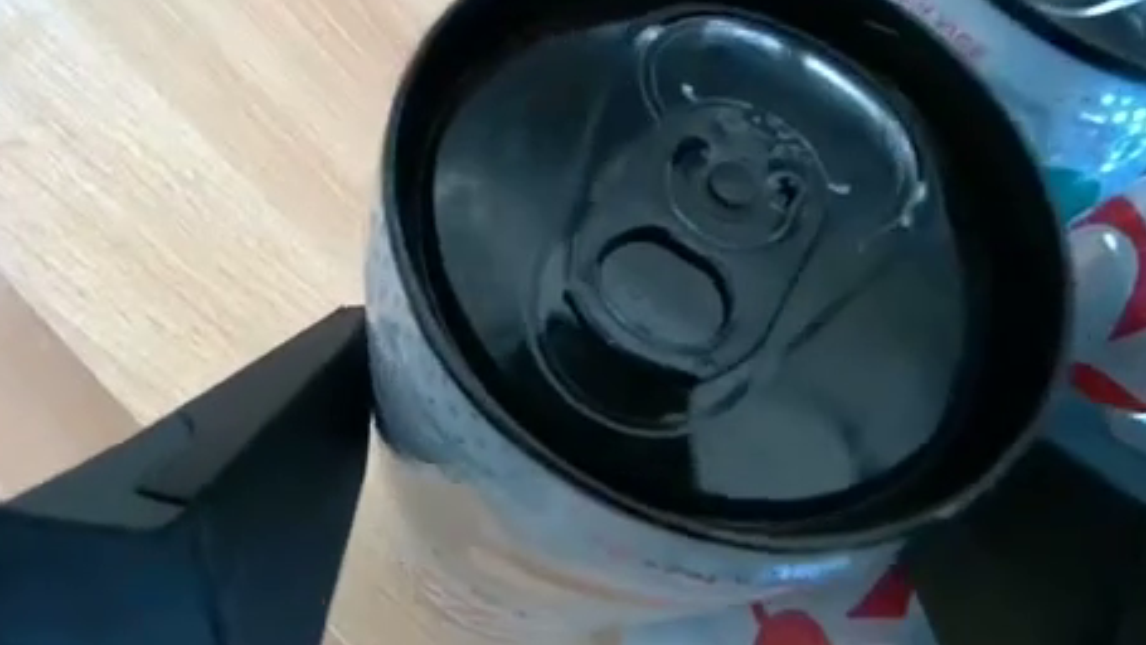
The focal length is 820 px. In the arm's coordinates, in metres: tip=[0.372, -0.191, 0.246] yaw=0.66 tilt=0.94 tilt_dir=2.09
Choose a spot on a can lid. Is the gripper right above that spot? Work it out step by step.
Can lid: at (729, 263)
Where the gripper would land: (601, 345)
Offset right in the image ≈ 0.001 m
Offset up in the image ≈ -0.007 m (as if seen from straight overhead; perspective puts the point's pixel above the landing spot)
Image right, in the arm's axes = (cos(yaw), sin(yaw)) = (cos(0.66), sin(0.66)) = (0.790, 0.613)
Image up, in the arm's axes = (-sin(yaw), cos(yaw)) = (-0.613, 0.790)
Move = offset right · image right + offset up · image up = 0.001 · (0.790, 0.613) + (-0.007) · (-0.613, 0.790) = (0.005, -0.005) m
Target = tip + move = (0.372, -0.191) + (0.005, -0.005) = (0.377, -0.196) m
Length of the move = √(0.005² + (-0.005)²) = 0.007 m
Lined up (within 0.02 m)? 0.007 < 0.02, so yes
